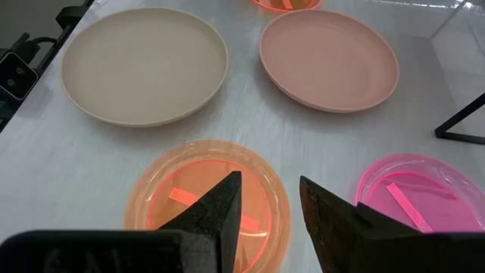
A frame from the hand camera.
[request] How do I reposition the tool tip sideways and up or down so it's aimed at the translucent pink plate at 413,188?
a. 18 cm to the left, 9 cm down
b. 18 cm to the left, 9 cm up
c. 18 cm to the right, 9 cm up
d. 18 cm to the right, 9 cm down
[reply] d
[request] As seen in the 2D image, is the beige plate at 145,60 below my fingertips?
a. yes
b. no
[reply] b
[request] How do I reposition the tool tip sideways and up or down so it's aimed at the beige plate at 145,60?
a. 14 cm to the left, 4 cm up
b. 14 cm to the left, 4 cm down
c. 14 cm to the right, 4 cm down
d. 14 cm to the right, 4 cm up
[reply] a
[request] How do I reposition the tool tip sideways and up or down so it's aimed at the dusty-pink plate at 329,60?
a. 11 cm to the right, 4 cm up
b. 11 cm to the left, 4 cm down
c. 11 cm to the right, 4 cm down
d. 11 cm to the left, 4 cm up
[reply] a
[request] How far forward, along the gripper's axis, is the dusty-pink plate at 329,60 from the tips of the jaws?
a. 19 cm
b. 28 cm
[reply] b
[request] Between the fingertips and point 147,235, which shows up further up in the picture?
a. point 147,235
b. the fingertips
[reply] b
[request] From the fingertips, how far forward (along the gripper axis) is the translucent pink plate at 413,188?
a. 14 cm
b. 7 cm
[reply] a
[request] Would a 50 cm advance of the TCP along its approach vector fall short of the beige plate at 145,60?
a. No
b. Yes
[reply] a
